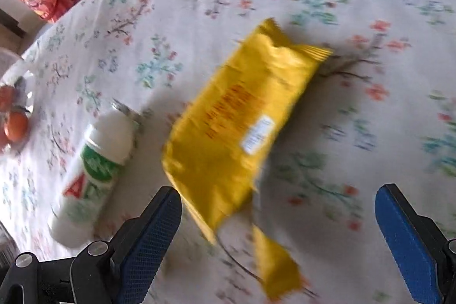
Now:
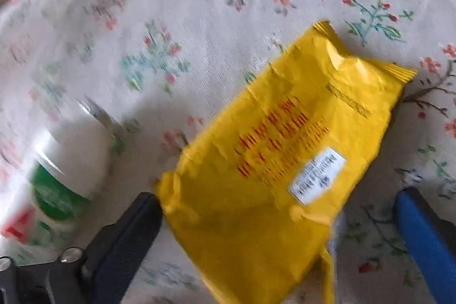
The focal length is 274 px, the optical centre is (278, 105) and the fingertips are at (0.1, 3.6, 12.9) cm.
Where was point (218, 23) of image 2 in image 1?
[200, 31]
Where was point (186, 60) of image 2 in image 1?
[180, 62]
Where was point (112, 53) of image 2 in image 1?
[130, 63]
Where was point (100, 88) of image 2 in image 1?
[124, 89]
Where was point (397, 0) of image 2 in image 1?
out of view
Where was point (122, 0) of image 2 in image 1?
[134, 20]
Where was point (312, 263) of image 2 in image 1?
[247, 192]
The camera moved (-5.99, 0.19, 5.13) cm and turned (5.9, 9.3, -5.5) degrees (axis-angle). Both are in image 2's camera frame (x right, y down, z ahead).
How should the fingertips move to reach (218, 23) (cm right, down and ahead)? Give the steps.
Same point in image 1: (200, 31)
Lens distortion: small
With the camera's turn undone = (200, 31) rotated by (-5.9, -9.3, 5.5) degrees = (158, 48)
Disparity in x = 158 - 218 = -60 px
Pixels from centre = 158 - 278 = -120 px
Depth = (focal length · move right - pixels from centre · move ahead) / disparity = (274 · (-5.99) - (-120) · 5.13) / (-60) = (-1641.26 - (-615.6)) / (-60) = -1025.66 / (-60) = 17.1 cm
Right of the camera ≈ -3.9 cm
Down from the camera ≈ -5.3 cm
From the fingertips = (right, down, depth) - fingertips = (-3.9, -5.3, 17.1) - (0.1, 3.6, 12.9) = (-4.0, -8.9, 4.2) cm
Is that point where the fingertips would close? no
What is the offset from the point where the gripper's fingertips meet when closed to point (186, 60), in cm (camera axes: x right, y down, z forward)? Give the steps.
Same point in image 1: (180, 62)
Lens distortion: too large to triangulate
Estimated depth ≈ 15.3 cm
Right of the camera ≈ -5.4 cm
Down from the camera ≈ -2.6 cm
From the fingertips = (right, down, depth) - fingertips = (-5.4, -2.6, 15.3) - (0.1, 3.6, 12.9) = (-5.5, -6.2, 2.4) cm
Is that point where the fingertips would close? no
